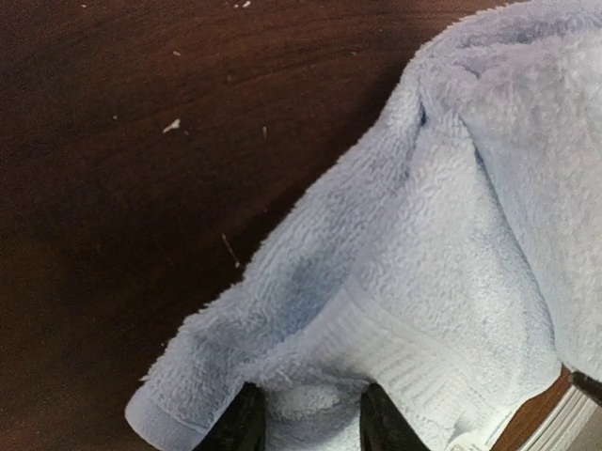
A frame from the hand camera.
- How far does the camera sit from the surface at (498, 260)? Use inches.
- About 4.1 in.
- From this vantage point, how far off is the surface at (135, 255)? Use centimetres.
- About 8.2 cm.
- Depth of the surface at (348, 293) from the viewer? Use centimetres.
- About 8.1 cm.
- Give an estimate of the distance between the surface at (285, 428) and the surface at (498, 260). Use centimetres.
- About 9.6 cm.
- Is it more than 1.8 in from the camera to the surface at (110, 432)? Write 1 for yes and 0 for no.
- 1
